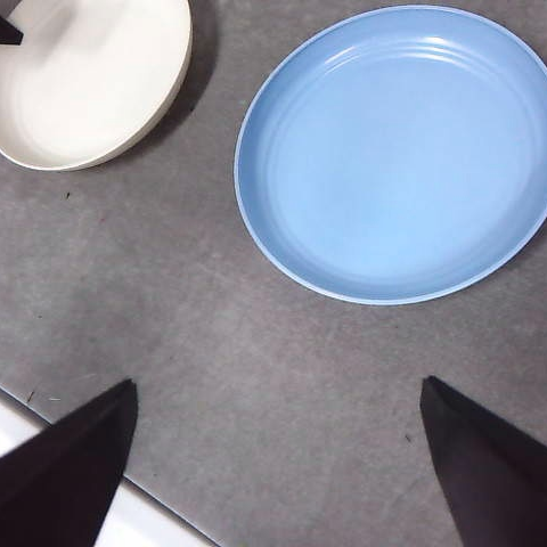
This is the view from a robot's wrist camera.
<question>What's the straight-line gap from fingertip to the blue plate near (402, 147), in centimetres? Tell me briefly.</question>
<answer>approx 25.3 cm</answer>
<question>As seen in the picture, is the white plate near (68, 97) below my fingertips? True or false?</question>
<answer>False.</answer>
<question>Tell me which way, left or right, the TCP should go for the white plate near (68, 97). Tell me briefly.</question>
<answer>Easy: left.</answer>
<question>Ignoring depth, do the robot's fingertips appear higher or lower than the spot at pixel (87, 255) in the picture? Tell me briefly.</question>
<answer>The robot's fingertips are lower in the picture.</answer>
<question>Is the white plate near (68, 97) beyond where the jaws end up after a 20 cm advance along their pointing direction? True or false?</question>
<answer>True.</answer>
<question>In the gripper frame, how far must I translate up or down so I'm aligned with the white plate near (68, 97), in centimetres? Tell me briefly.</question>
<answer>Looks like 5.2 cm up.</answer>
